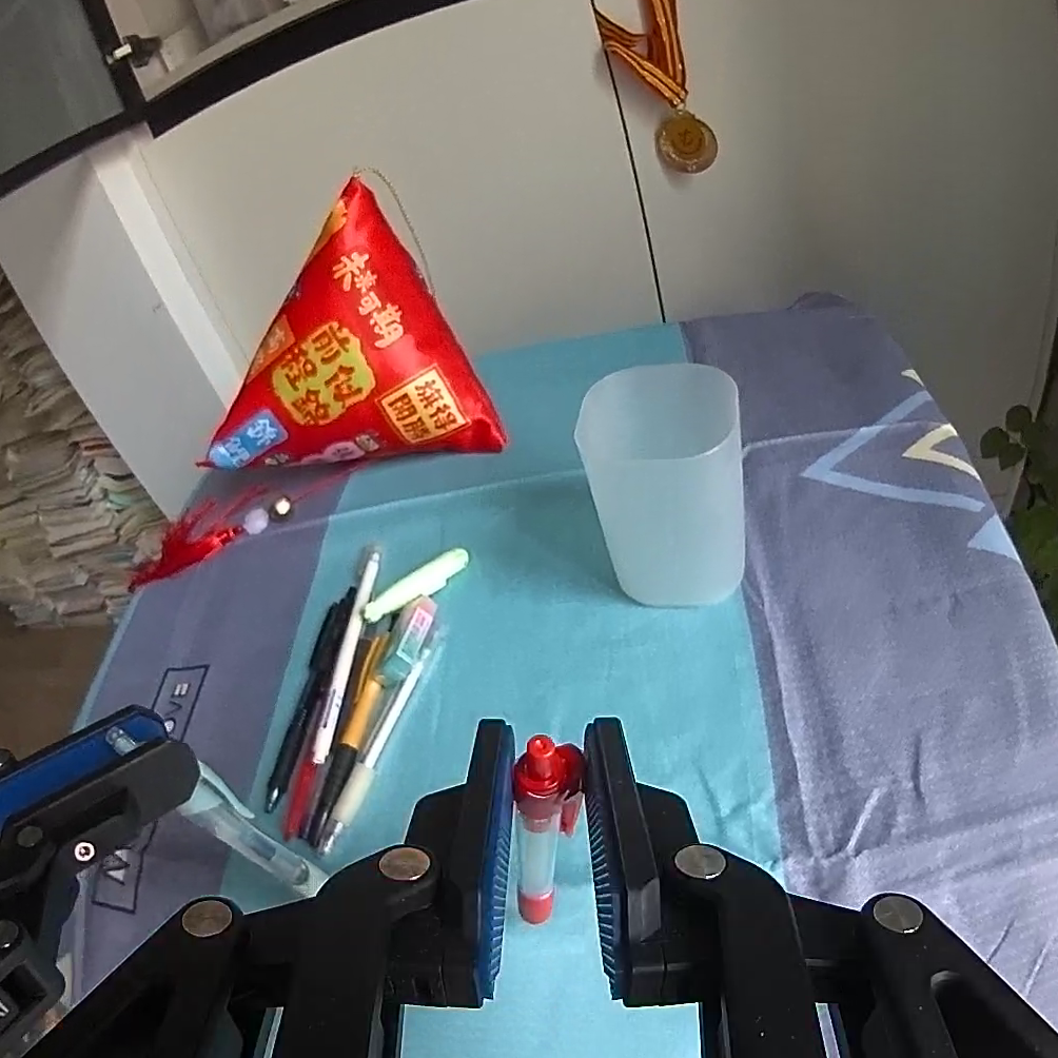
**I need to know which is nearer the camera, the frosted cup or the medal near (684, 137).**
The frosted cup.

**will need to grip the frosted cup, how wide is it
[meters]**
0.062 meters.

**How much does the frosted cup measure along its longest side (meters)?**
0.113 meters.

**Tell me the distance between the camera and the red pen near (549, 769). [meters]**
0.111 meters.

